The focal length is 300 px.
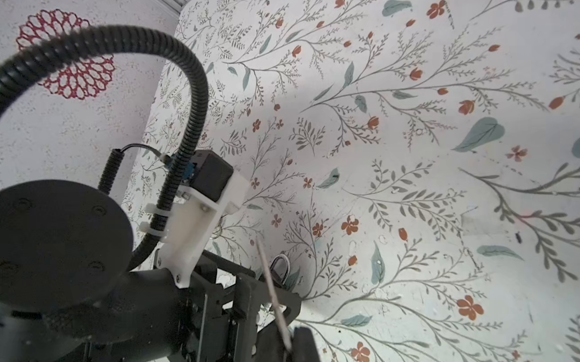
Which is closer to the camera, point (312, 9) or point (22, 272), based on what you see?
point (22, 272)

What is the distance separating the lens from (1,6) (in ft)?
1.79

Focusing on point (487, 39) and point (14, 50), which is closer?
point (487, 39)

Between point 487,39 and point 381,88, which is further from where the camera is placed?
point 381,88

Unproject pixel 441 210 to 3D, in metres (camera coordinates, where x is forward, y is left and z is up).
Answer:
(0.225, -0.114, -0.021)

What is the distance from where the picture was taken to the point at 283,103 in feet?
1.24

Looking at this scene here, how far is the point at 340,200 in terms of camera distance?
0.28m

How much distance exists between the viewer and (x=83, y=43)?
10.6 centimetres

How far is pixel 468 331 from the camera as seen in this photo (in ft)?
0.64

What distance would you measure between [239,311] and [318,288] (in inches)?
3.57

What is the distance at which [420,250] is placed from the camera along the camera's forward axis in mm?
227

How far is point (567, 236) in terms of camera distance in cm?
17.6

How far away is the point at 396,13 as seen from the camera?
0.30m

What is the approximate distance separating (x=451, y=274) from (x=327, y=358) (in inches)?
4.79

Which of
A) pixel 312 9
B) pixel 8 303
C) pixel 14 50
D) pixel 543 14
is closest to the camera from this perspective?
pixel 8 303

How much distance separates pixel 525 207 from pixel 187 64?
21.9 centimetres

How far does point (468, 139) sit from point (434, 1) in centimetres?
13.7

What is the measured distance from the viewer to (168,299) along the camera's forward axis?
19.8cm

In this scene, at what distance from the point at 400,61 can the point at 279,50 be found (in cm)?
18.9

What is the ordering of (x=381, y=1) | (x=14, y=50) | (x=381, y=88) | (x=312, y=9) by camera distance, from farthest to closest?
1. (x=14, y=50)
2. (x=312, y=9)
3. (x=381, y=1)
4. (x=381, y=88)

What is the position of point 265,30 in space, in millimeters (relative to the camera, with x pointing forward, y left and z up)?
(450, 38, 216)

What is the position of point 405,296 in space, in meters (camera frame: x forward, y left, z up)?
(0.226, -0.087, -0.081)
